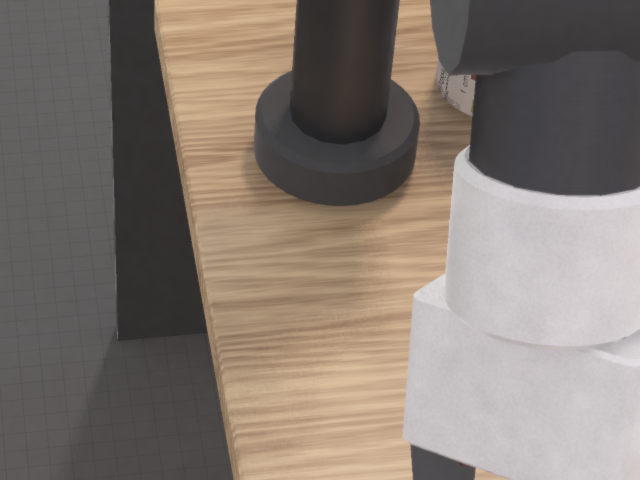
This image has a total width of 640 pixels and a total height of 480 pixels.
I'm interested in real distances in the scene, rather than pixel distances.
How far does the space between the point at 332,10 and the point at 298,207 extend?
13.7 centimetres

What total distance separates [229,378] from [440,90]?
10.75 inches

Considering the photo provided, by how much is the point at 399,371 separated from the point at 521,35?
0.51m

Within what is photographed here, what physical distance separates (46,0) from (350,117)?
1242 mm

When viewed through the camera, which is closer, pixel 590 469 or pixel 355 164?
pixel 590 469

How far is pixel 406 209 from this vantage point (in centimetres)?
112.8

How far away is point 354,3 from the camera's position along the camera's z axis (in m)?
1.04

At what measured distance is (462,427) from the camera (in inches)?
24.59

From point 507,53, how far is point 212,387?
1.33m

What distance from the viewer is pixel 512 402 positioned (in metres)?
0.61

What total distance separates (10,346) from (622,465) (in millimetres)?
1348

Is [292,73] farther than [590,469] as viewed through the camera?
Yes

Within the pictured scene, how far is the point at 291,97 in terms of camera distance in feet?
3.69

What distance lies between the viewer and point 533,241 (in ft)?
1.87

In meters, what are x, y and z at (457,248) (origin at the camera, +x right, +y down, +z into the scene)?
(0.044, 0.003, 0.593)

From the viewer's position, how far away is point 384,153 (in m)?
1.11

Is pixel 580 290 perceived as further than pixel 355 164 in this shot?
No

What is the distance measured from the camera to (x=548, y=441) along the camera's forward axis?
607 millimetres

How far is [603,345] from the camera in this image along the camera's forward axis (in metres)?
0.59

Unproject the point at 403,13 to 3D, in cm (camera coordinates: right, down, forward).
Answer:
(5.6, -15.3, 126.2)

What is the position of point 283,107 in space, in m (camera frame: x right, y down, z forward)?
(-0.022, -0.081, 1.134)
